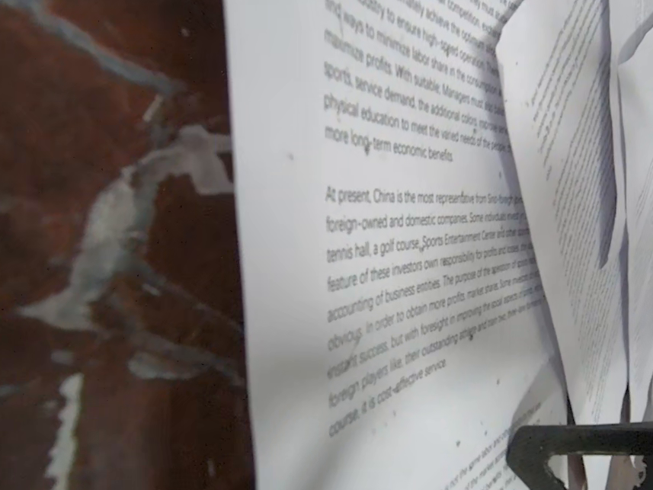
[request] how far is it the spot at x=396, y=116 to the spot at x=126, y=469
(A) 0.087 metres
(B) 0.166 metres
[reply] A
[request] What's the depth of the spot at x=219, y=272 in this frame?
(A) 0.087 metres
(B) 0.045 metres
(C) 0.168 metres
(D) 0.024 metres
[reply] A
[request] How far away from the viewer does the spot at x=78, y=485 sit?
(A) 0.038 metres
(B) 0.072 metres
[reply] B
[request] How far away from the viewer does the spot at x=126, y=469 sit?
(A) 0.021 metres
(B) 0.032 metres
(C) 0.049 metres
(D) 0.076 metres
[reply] D
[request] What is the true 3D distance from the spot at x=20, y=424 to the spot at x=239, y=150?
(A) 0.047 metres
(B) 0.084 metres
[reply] A
